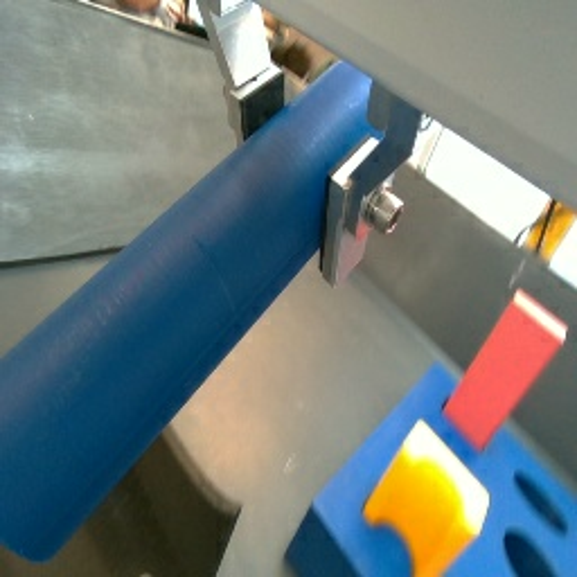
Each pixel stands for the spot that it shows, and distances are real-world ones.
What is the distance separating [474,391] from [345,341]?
15.9 cm

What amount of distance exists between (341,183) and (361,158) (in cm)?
1.1

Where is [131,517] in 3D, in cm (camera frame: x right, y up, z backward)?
(-9.3, -10.6, -21.5)

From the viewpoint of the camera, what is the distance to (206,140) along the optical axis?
48.3 centimetres

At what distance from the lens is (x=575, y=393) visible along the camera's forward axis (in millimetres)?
423

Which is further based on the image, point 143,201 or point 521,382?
point 143,201

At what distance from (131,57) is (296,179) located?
0.394m

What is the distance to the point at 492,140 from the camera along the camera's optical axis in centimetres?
6.2

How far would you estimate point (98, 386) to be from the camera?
9.5 centimetres

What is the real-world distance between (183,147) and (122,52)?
103 mm

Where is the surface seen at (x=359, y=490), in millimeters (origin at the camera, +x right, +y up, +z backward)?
(52, -102, -236)

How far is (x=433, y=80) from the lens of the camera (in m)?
0.066

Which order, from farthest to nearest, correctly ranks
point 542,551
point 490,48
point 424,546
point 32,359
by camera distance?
point 542,551 → point 424,546 → point 32,359 → point 490,48

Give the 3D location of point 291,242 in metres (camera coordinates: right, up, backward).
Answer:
(0.003, 0.012, -0.123)

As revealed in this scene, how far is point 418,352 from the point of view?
0.487 metres

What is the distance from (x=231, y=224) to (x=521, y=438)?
48.9cm

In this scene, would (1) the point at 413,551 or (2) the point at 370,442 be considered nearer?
(1) the point at 413,551

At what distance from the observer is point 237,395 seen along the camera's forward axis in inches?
12.58

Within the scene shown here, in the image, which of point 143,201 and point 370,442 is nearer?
point 370,442

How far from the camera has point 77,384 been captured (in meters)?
0.094

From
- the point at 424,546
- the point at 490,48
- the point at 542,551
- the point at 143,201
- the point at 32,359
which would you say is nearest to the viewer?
the point at 490,48

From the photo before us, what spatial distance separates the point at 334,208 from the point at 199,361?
2.38 inches

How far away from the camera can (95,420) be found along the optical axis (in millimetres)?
95
